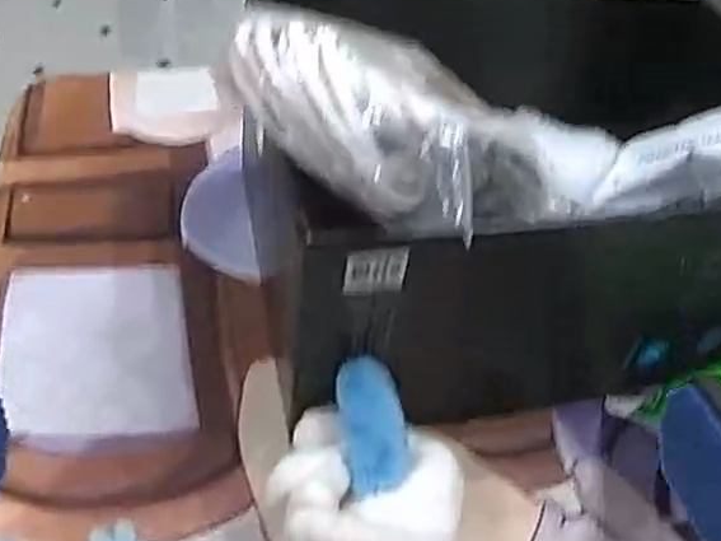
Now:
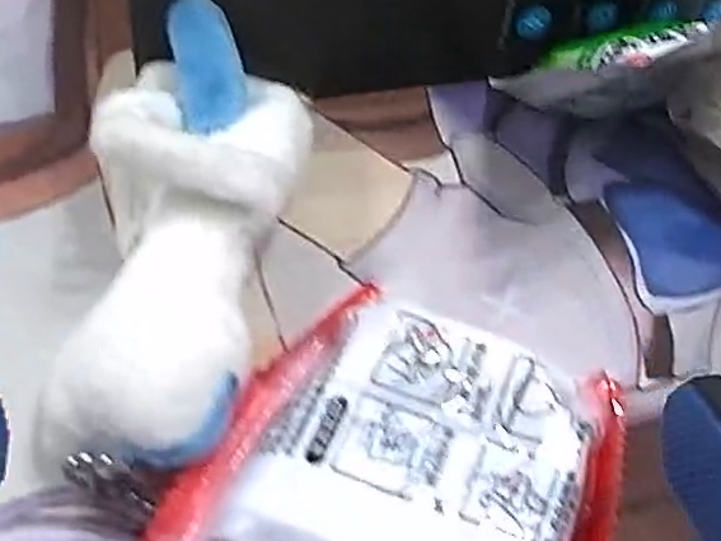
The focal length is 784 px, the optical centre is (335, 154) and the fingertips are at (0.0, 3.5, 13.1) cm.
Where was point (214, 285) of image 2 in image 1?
out of view
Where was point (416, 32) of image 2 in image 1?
[549, 369]
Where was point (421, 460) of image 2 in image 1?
out of view
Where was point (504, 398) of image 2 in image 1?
out of view
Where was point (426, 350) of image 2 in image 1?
out of view
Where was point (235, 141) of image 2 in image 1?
[411, 523]
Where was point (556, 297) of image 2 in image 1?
out of view
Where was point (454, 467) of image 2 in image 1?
out of view
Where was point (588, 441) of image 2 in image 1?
out of view
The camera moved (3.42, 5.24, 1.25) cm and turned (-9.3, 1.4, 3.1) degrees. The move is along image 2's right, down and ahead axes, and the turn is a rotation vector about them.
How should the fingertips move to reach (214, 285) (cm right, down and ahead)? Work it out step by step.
Match in image 1: out of view, so can't triangulate
Depth by eye ≈ 13.0 cm
Right of the camera = (x − centre x) × depth ÷ focal length = (214 − 335) × 13.0 ÷ 784 = -2.0 cm
Down from the camera = (y − centre y) × depth ÷ focal length = (285 − 154) × 13.0 ÷ 784 = 2.2 cm
From the fingertips = (right, down, depth) − fingertips = (-2.0, 2.2, 13.0) − (0.0, 3.5, 13.1) = (-2.0, -1.3, -0.1) cm
Between the fingers? maybe
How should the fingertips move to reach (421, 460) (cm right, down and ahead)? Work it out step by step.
Match in image 1: out of view, so can't triangulate
Depth by eye ≈ 11.2 cm
Right of the camera ≈ 1.3 cm
Down from the camera ≈ 4.6 cm
From the fingertips = (right, down, depth) − fingertips = (1.3, 4.6, 11.2) − (0.0, 3.5, 13.1) = (1.3, 1.1, -1.9) cm
Between the fingers? yes
